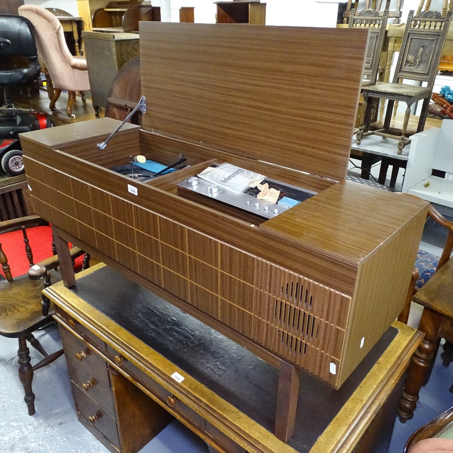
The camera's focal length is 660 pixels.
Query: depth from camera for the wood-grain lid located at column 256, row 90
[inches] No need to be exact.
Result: about 84 in
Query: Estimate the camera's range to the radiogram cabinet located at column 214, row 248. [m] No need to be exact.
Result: about 1.84 m
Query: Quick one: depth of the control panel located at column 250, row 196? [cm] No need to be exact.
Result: about 209 cm
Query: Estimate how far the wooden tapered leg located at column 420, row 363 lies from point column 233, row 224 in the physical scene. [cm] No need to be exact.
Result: about 151 cm
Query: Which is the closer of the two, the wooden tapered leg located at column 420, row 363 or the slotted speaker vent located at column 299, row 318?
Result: the slotted speaker vent
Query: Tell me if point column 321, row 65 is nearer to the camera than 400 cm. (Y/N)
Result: Y
